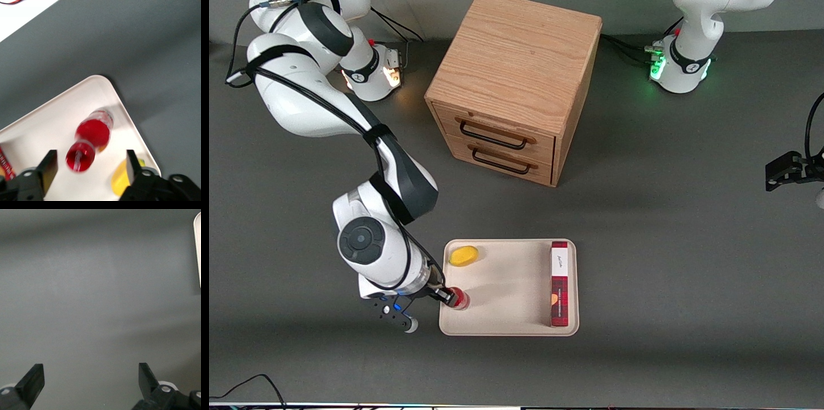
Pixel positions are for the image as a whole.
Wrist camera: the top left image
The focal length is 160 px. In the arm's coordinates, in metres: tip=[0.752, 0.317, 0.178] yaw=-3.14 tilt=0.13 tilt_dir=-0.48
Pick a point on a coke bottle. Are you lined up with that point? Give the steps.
Coke bottle: at (92, 134)
Spot straight below the gripper: (92, 148)
Offset right in the picture ≈ -0.006 m
Offset up in the picture ≈ 0.008 m
Picture right, in the arm's axes = (cos(yaw), sin(yaw)) = (cos(-3.14), sin(-3.14)) = (-1.000, -0.002)
Picture up, in the arm's axes = (-sin(yaw), cos(yaw)) = (0.002, -1.000)
Move = offset right × picture right + offset up × picture up = -0.006 × (-1.000, -0.002) + 0.008 × (0.002, -1.000) = (0.006, -0.008) m
Target = tip + move = (0.752, 0.317) + (0.006, -0.008) = (0.758, 0.309) m
Length of the move = √(0.006² + (-0.008)²) = 0.010 m
Lined up (within 0.02 m)? 0.010 < 0.02, so yes
